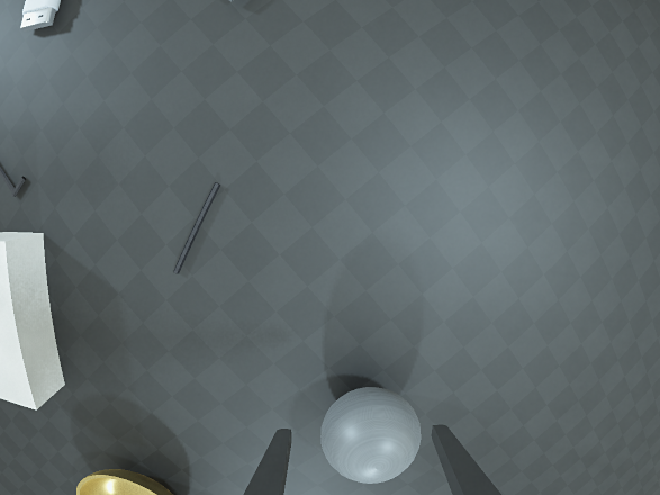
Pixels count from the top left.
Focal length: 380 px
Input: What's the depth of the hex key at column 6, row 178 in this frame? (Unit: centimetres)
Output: Roughly 18.6 cm.
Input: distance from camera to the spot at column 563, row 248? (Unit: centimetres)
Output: The camera is 21.3 cm from the spot at column 563, row 248.
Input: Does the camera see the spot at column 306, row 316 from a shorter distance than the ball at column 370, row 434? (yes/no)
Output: no
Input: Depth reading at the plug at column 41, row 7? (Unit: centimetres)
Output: 15.9 cm.
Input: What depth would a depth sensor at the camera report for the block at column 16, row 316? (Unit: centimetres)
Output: Roughly 16.8 cm.
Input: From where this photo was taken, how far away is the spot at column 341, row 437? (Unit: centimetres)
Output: Maybe 17.5 cm.
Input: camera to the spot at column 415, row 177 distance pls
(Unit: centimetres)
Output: It's about 20.2 cm away.
